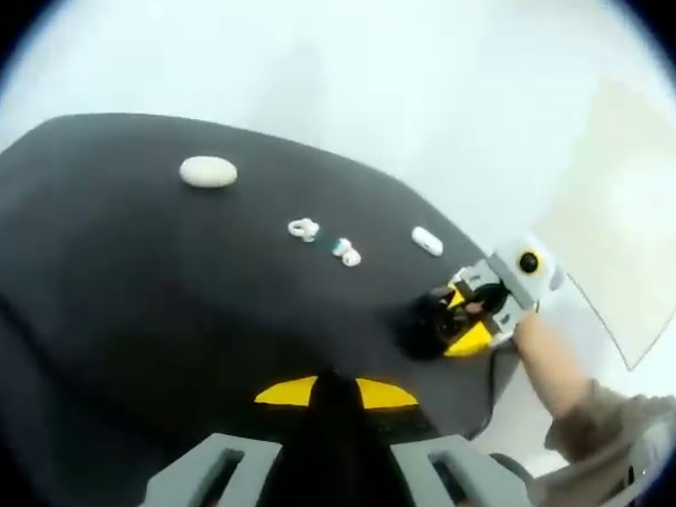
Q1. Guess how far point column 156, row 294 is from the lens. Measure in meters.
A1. Looks like 0.111 m.

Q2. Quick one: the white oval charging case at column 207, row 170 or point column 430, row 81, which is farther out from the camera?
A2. The more distant is point column 430, row 81.

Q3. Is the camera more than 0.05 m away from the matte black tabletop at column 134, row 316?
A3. yes

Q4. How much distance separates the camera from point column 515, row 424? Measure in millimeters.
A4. Maybe 474 mm.

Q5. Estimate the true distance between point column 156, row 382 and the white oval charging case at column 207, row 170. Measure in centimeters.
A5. Around 19.5 cm, point to point.

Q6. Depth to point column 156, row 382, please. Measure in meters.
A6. It's roughly 0.076 m from the lens.

